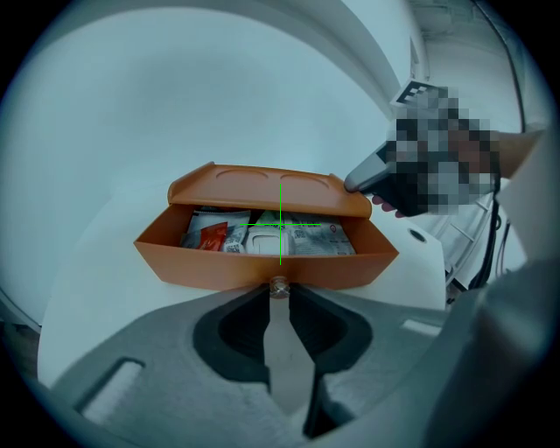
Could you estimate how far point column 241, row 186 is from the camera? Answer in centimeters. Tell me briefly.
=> Approximately 14.7 cm.
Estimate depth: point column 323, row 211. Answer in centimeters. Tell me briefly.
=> I'd estimate 13.6 cm.
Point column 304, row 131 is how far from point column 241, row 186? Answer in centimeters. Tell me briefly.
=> They're about 48.8 cm apart.
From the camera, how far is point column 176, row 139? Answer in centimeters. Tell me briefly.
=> Around 27.3 cm.
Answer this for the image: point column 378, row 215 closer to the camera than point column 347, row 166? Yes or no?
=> Yes
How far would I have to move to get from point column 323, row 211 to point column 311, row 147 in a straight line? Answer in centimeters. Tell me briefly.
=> Just about 52.7 cm.
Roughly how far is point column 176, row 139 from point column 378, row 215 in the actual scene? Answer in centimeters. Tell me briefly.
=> Just about 64.1 cm.
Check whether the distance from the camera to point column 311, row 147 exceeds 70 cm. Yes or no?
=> No
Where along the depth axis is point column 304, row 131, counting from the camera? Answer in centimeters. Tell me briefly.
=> That's 47.4 cm.
